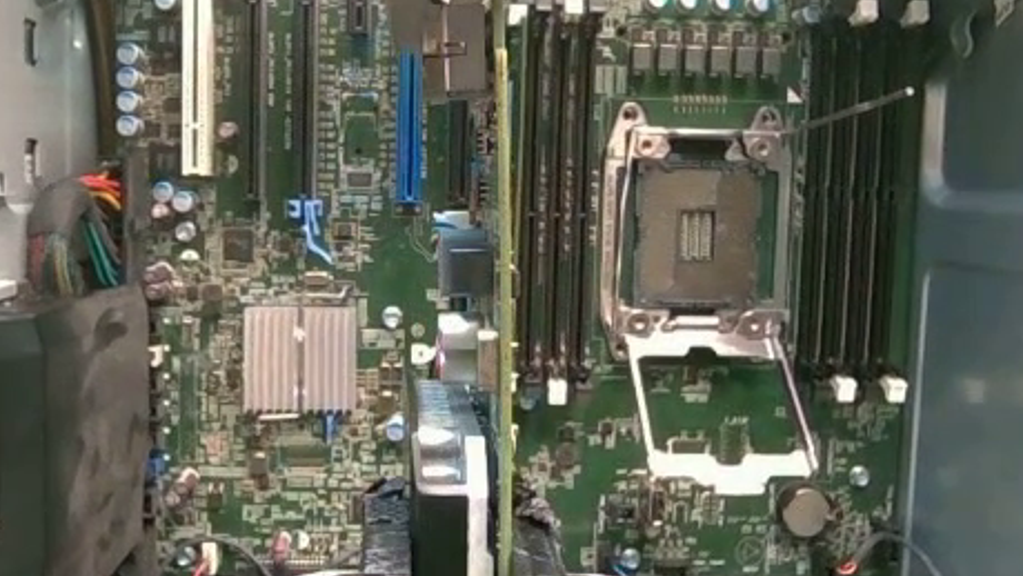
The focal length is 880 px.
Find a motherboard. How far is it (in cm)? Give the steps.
Pixel: (703, 50)
Edges: (147, 200), (912, 200)
Size in the image = 912 − 147 = 765 px
True size ≈ 30.6 cm
Distance from the camera = focal length × true size ÷ size in the image = 880 × 30.6 ÷ 765 = 35.2 cm
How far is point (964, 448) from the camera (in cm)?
32.8
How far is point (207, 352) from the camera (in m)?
0.350
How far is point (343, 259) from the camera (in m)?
0.349
